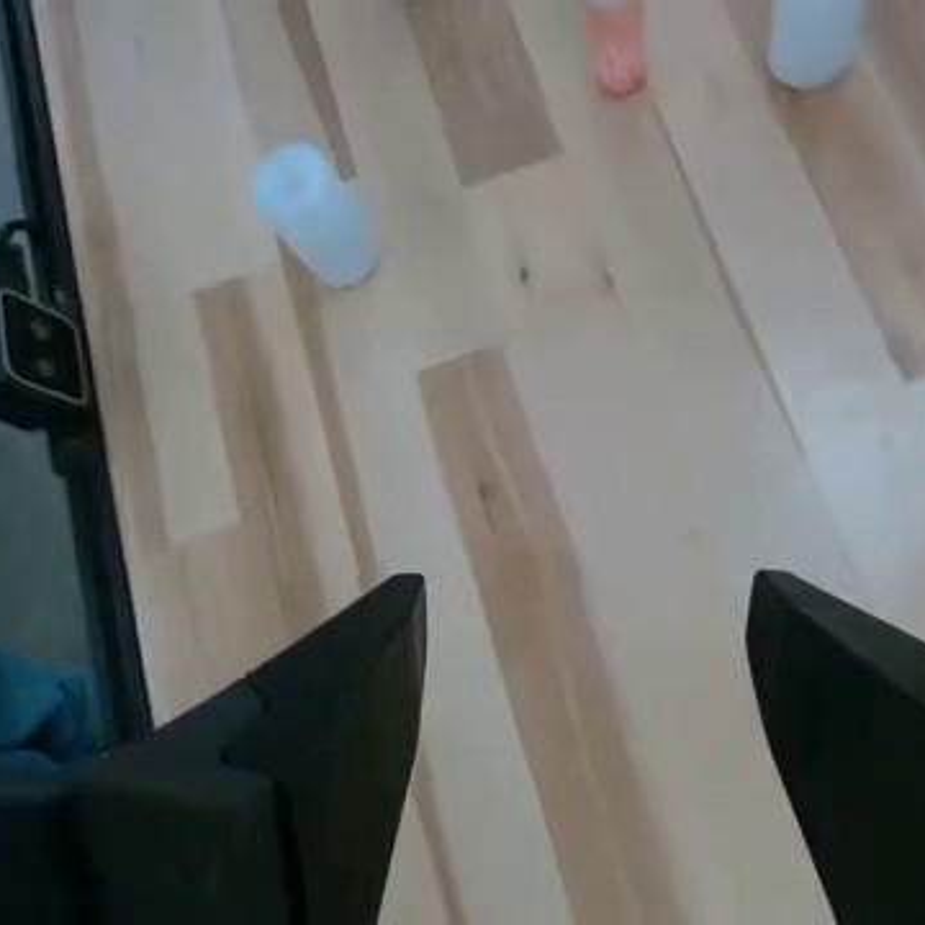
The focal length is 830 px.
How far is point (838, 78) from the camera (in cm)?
34.4
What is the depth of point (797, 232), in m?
0.33
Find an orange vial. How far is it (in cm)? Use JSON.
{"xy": [625, 60], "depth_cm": 34.3}
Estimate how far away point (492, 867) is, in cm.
29.5
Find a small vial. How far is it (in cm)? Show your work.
Position in the image: (312, 206)
Edge pixels: (269, 154), (367, 277)
Span in the image = √((367 - 269)² + (277 - 154)²) = 157 px
Actual span ≈ 6.3 cm
Depth = focal length · actual span / span in the image = 830 · 6.3 / 157 = 33.3 cm
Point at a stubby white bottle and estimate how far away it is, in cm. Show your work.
Position in the image: (815, 39)
Edge pixels: (769, 44), (859, 44)
Span in the image = 859 - 769 = 90 px
Actual span ≈ 3.4 cm
Depth = focal length · actual span / span in the image = 830 · 3.4 / 90 = 31.4 cm
